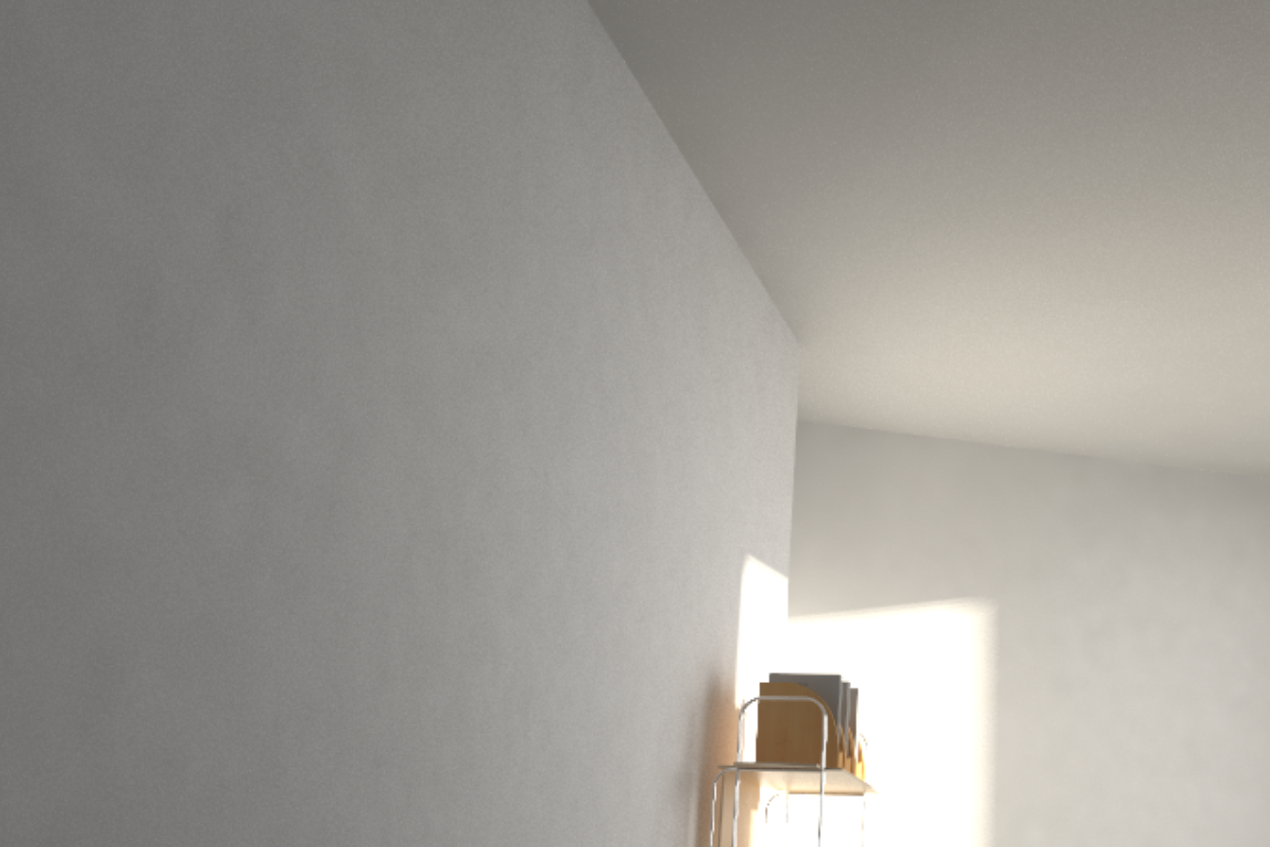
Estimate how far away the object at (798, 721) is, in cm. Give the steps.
Endpoints: (756, 719), (847, 719)
True size ≈ 26.1 cm
Size in the image = 847 − 756 = 91 px
Focal length ≈ 1680 px
Depth = focal length × true size ÷ size in the image = 1680 × 26.1 ÷ 91 = 481.8 cm
